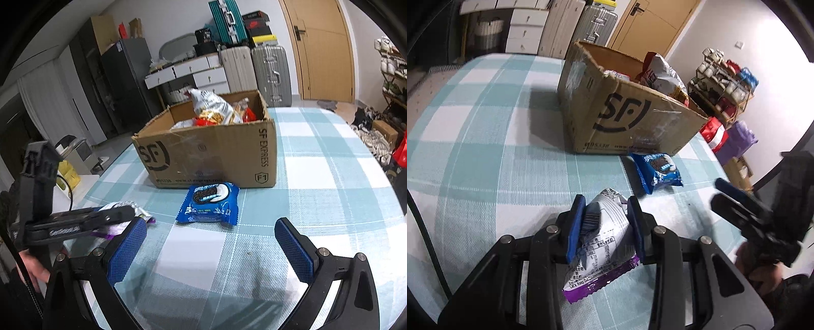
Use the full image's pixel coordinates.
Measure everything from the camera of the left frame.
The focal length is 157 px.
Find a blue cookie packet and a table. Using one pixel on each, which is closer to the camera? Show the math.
Blue cookie packet: at (210, 203), depth ≈ 18.1 cm
Table: at (318, 162), depth ≈ 21.2 cm
Compare the depths: 18.1 < 21.2
Answer: blue cookie packet
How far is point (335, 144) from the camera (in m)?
0.231
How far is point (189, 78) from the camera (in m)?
1.672
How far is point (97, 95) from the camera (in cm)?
175.6
